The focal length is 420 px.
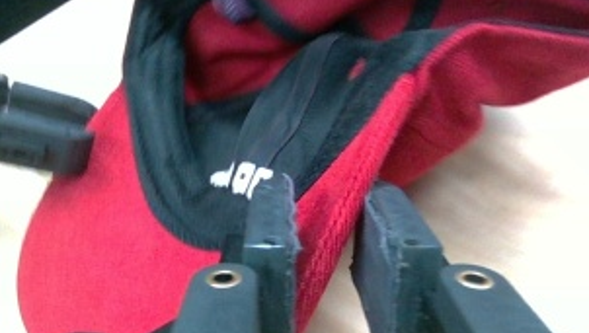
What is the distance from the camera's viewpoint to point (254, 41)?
21.9 centimetres

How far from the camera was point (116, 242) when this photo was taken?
0.545ft

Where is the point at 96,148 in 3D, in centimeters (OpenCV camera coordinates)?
(-9.4, -0.8, 19.9)

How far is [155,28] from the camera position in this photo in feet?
0.722

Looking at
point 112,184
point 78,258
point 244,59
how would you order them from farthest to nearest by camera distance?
point 244,59 → point 112,184 → point 78,258

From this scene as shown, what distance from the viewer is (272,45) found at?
21.8 centimetres

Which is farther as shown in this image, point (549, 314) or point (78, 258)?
point (78, 258)

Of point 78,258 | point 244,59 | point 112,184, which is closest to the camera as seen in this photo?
point 78,258

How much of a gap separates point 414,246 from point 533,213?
0.119 meters

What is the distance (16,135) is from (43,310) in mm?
76

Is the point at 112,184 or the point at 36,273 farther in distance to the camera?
the point at 112,184

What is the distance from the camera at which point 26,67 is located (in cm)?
35.3

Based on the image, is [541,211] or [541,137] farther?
[541,137]

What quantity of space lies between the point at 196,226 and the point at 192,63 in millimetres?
100

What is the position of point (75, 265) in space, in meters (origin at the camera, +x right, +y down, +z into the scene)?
(-0.086, 0.039, 0.161)

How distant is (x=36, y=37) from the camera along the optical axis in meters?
0.389

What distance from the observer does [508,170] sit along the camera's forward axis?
183 mm

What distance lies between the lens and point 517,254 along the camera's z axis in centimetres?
15.7

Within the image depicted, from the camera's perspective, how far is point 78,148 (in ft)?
0.608

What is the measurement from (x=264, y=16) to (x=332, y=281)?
0.131 meters

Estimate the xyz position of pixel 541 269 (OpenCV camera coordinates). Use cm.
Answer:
(8.9, 3.7, 15.2)

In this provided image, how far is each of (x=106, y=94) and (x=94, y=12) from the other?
149mm

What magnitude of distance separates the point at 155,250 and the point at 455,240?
117 millimetres
